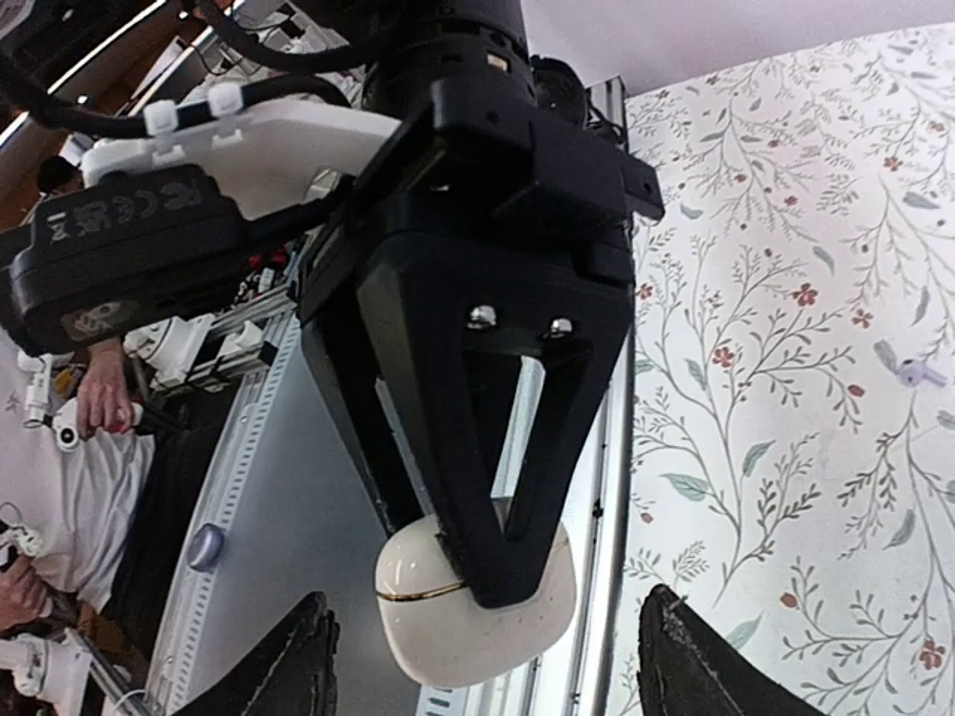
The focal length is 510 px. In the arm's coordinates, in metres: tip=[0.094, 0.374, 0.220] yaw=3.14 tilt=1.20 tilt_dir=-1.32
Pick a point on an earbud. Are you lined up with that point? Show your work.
Earbud: pixel (913, 372)
Where the gripper would land, going straight down: (523, 623)
Offset right in the picture ≈ 0.179 m
Offset up in the picture ≈ 0.117 m
Picture right, in the arm's axes = (cos(yaw), sin(yaw)) = (cos(3.14), sin(3.14)) = (-1.000, 0.002)
Picture up, in the arm's axes = (-sin(yaw), cos(yaw)) = (-0.002, -1.000)
Move = offset right × picture right + offset up × picture up = 0.179 × (-1.000, 0.002) + 0.117 × (-0.002, -1.000) = (-0.179, -0.117) m
Target = tip + move = (0.094, 0.374) + (-0.179, -0.117) = (-0.085, 0.257) m
Length of the move = √((-0.179)² + (-0.117)²) = 0.214 m
Lined up (within 0.02 m)? 0.214 ≥ 0.02, so no
